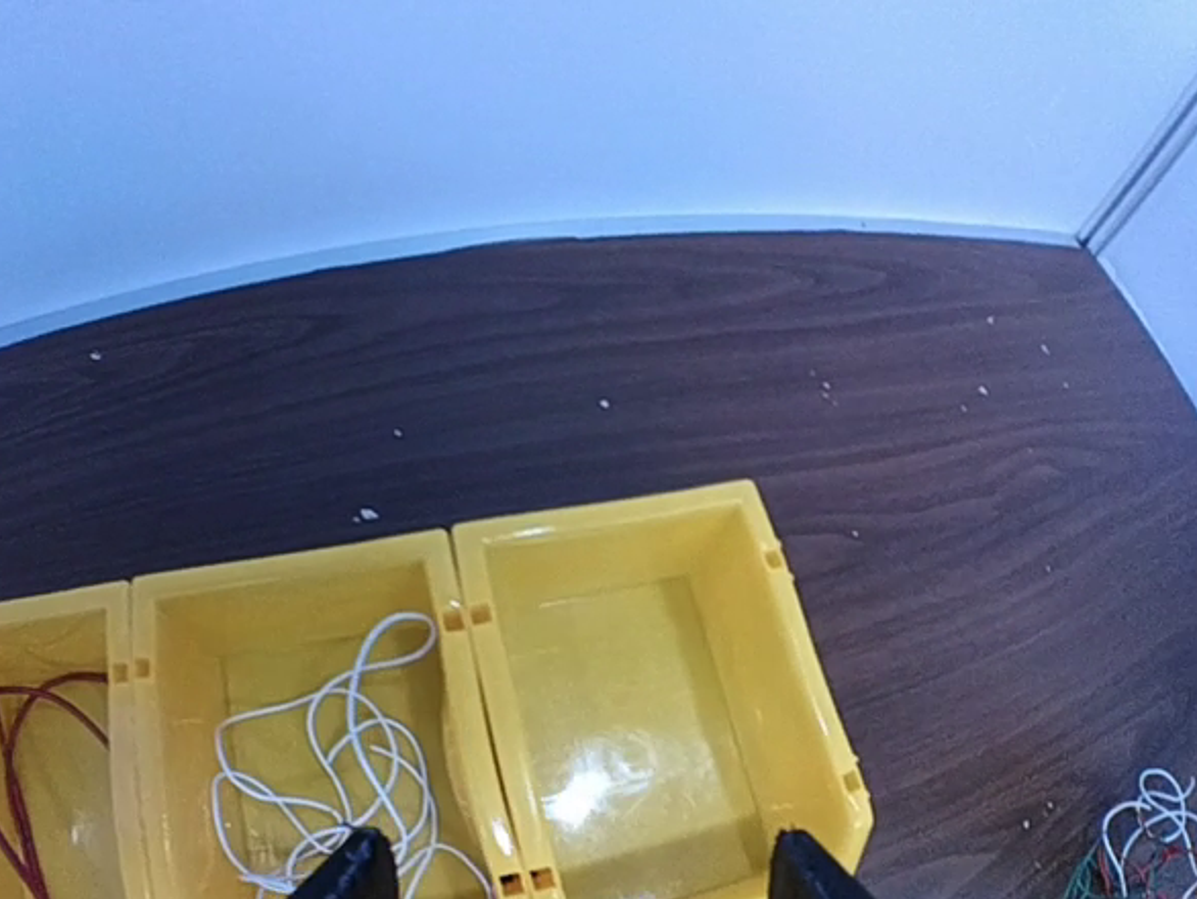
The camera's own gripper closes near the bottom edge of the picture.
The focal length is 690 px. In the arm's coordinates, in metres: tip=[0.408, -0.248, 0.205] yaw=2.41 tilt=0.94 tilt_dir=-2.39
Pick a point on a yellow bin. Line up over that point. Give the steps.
Yellow bin: pixel (668, 730)
Going straight down, the gripper lands at: (533, 865)
Offset right in the picture ~ 0.063 m
Offset up in the picture ~ 0.060 m
Picture right, in the arm's axes = (cos(yaw), sin(yaw)) = (cos(2.41), sin(2.41)) = (-0.744, 0.668)
Picture up, in the arm's axes = (-sin(yaw), cos(yaw)) = (-0.668, -0.744)
Move = offset right * picture right + offset up * picture up = 0.063 * (-0.744, 0.668) + 0.060 * (-0.668, -0.744) = (-0.087, -0.003) m
Goal = tip + move = (0.408, -0.248) + (-0.087, -0.003) = (0.321, -0.251) m
Distance to move = sqrt((-0.087)**2 + (-0.003)**2) = 0.087 m
Lined up already (within 0.02 m)? 0.087 >= 0.02, so no
